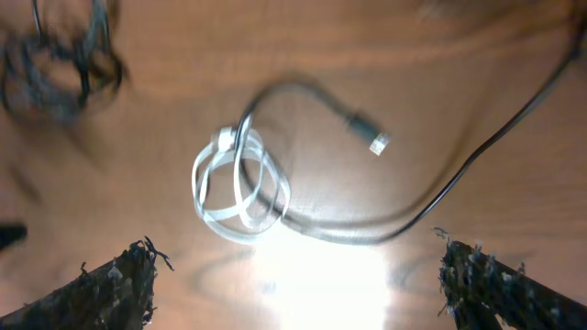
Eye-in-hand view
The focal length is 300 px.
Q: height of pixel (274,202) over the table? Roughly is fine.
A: 0 mm
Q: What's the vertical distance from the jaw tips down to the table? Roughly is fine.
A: 208 mm
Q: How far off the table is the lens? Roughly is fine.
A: 293 mm
